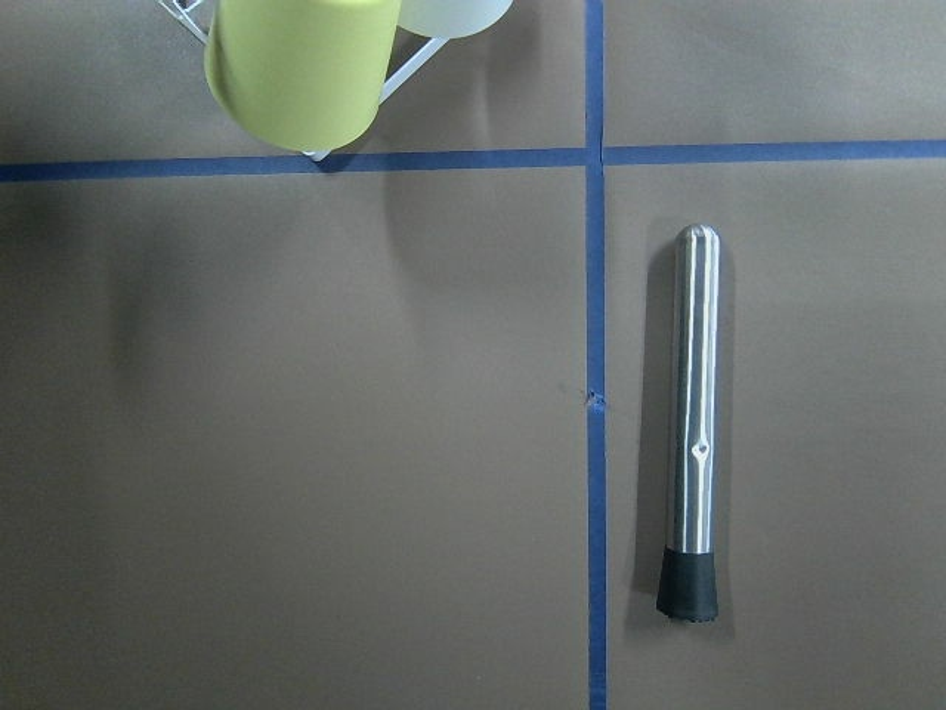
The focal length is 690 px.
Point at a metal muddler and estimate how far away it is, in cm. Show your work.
Pixel: (688, 576)
Endpoints: (687, 619), (690, 227)
Size in the image = √((690 − 687)² + (619 − 227)²) = 392 px
Actual size ≈ 20.5 cm
Depth = focal length × actual size / size in the image = 690 × 20.5 / 392 = 36.1 cm
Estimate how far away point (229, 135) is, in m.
0.38
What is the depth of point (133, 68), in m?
0.39
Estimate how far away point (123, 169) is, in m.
0.39
